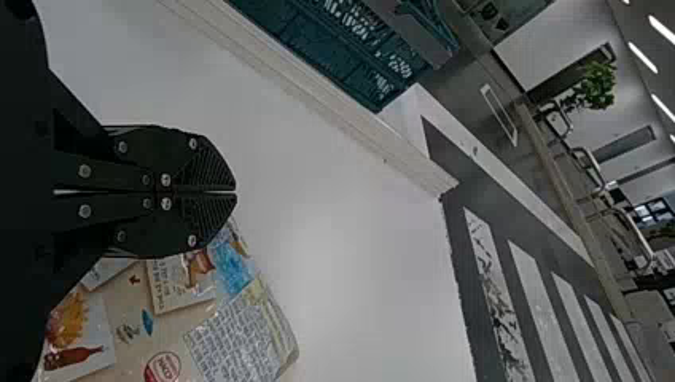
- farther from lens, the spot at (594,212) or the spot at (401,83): the spot at (594,212)
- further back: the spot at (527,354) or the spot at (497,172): the spot at (497,172)
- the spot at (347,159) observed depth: 0.47 m
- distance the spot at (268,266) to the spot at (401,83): 0.37 m
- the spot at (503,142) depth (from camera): 5.02 m
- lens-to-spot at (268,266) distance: 0.31 m
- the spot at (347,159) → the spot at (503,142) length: 5.15 m
